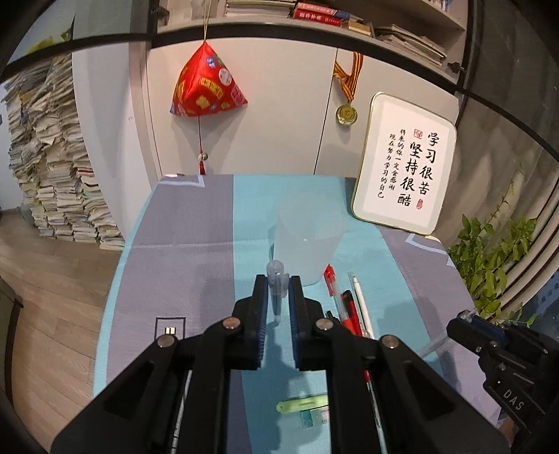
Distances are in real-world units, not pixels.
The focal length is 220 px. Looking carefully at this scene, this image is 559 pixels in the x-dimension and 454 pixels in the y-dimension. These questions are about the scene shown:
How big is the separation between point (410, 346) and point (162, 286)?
0.334 meters

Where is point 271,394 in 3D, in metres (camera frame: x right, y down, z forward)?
(-0.010, 0.170, 0.171)

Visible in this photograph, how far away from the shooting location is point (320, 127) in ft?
1.917

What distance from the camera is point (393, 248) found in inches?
13.13

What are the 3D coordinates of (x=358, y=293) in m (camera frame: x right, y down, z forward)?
(0.103, 0.087, 0.263)

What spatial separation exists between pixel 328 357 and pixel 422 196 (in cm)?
39.1

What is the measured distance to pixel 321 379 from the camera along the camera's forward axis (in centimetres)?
18.6

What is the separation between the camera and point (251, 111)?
0.530 metres

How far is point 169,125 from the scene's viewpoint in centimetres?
51.9

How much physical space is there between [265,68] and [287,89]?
0.085 m

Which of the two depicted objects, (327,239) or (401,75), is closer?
(327,239)

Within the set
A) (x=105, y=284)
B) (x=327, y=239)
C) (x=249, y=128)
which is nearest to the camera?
(x=327, y=239)

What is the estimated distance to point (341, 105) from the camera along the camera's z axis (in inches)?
21.00

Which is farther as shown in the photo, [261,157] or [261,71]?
[261,157]

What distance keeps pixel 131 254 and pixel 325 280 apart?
289mm

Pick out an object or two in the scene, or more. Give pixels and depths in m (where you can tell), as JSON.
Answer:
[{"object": "red ornament", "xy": [206, 83], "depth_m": 0.354}, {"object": "framed calligraphy board", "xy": [405, 164], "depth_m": 0.328}, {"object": "green highlighter", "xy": [302, 407], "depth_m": 0.155}, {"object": "clear-capped blue pen", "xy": [276, 279]}, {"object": "frosted plastic cup", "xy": [305, 243], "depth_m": 0.204}]

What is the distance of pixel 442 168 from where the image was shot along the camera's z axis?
0.315 meters

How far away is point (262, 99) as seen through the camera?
51.0 cm
